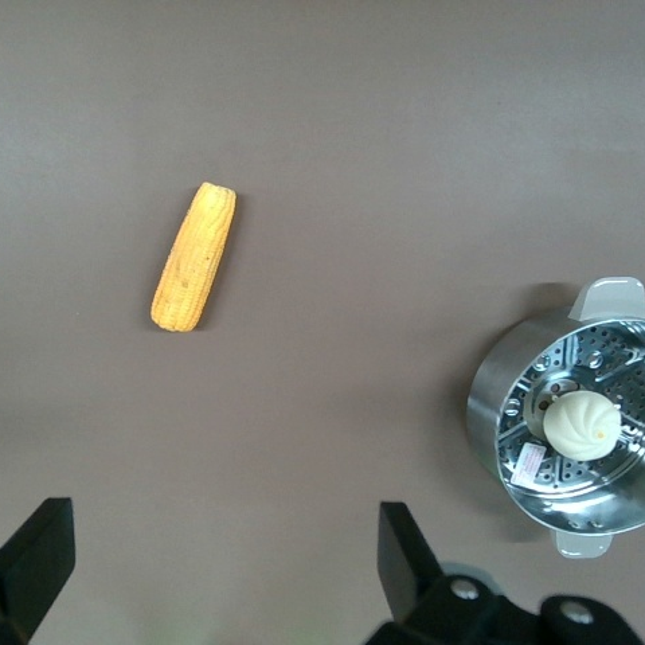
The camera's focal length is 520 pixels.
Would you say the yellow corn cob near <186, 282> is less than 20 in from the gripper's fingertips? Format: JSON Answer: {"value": true}
